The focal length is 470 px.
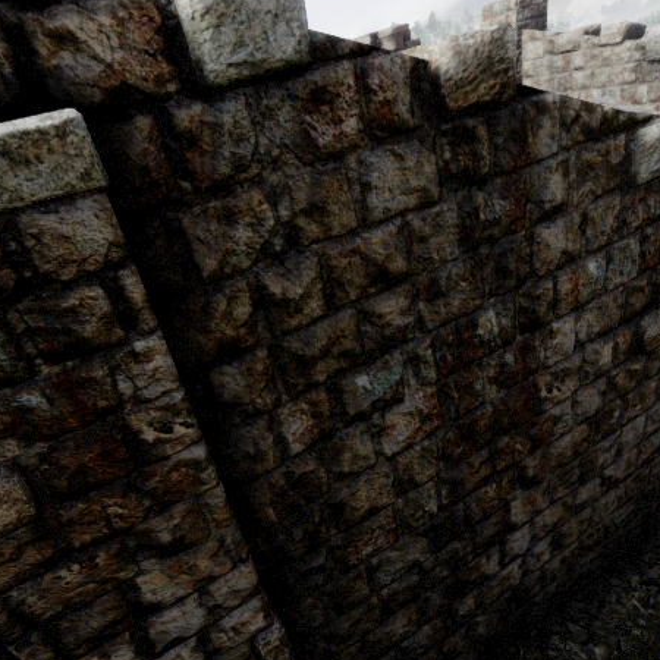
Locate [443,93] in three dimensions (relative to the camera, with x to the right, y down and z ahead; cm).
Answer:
(68, -144, 296)

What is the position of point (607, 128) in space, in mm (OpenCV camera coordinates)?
(2167, -1582, 3902)

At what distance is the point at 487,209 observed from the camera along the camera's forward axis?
352cm

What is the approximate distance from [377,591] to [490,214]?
3445 mm

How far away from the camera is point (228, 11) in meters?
2.19

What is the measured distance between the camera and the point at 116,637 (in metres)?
2.57

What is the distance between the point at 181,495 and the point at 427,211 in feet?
7.77

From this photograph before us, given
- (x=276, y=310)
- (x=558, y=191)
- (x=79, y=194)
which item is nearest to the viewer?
(x=79, y=194)

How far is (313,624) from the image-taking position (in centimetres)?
403

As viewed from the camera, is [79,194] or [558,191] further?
[558,191]

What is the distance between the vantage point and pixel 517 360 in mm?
4275

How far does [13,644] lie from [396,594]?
3.31 meters

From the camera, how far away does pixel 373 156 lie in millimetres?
2902

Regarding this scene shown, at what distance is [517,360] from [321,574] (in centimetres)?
249

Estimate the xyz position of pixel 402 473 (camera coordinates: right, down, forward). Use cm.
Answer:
(60, 121, 399)

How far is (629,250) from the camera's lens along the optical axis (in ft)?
15.1

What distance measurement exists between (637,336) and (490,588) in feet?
10.4

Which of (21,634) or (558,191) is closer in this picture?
(21,634)

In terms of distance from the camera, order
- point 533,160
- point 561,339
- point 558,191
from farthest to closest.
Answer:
point 561,339
point 558,191
point 533,160

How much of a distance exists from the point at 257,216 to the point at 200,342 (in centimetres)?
80

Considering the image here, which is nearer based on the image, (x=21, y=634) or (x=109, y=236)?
(x=109, y=236)

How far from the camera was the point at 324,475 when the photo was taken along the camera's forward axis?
11.6ft

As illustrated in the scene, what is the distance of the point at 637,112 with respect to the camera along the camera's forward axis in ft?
13.2
